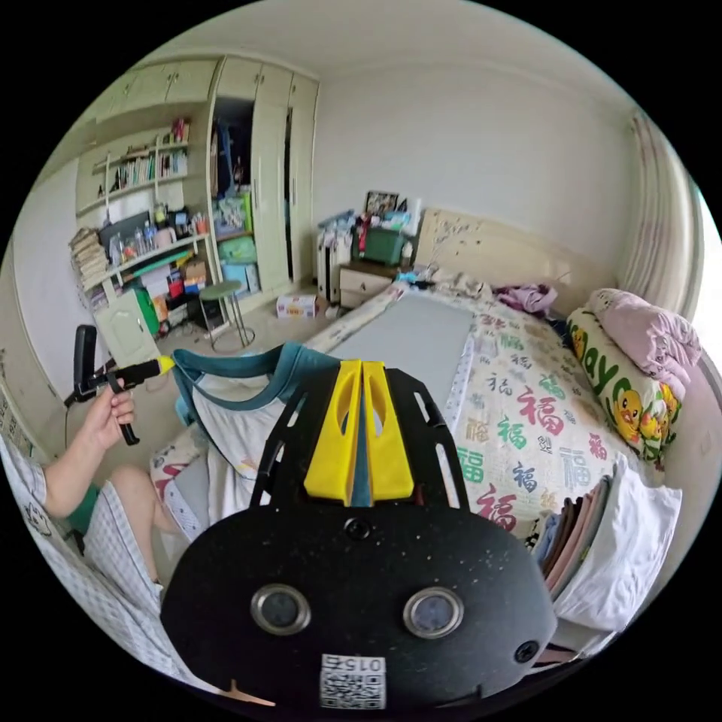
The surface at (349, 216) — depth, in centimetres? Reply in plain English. Relative to the camera, the surface at (349, 216) sits at a depth of 185.3 centimetres.
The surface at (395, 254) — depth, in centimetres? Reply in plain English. Relative to the camera, the surface at (395, 254) sits at a depth of 186.0 centimetres.
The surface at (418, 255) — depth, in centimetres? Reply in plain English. Relative to the camera, the surface at (418, 255) sits at a depth of 193.5 centimetres.
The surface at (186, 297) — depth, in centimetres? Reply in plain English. Relative to the camera, the surface at (186, 297) sits at a depth of 179.4 centimetres.
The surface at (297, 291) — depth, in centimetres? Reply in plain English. Relative to the camera, the surface at (297, 291) sits at a depth of 267.0 centimetres.
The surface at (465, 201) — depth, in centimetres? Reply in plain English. Relative to the camera, the surface at (465, 201) sits at a depth of 152.3 centimetres.
